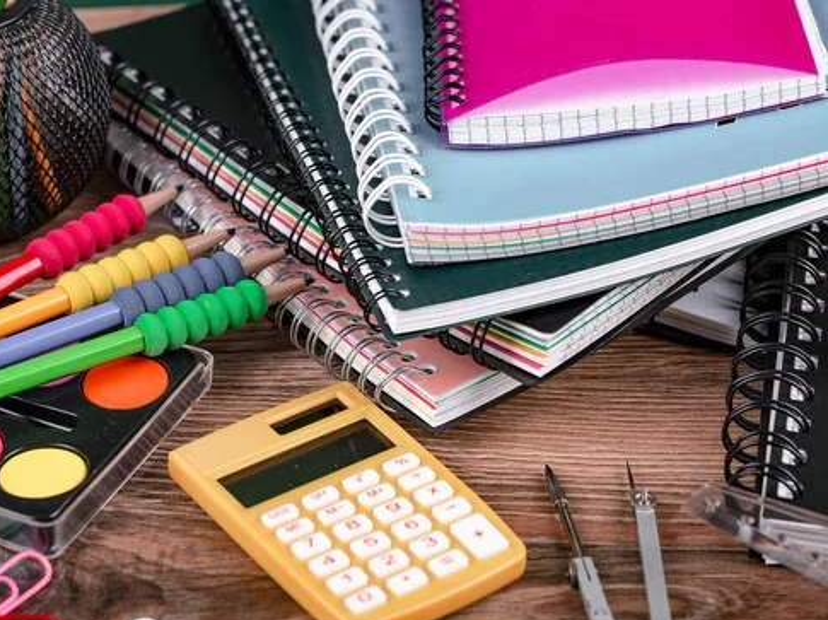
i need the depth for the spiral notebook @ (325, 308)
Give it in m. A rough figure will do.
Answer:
About 0.72 meters.
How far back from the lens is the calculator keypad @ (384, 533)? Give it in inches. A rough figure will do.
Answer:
Estimated at 25 inches.
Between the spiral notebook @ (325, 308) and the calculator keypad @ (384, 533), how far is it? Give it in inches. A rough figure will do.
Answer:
I get 4 inches.
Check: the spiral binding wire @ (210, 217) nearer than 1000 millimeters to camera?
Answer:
Yes.
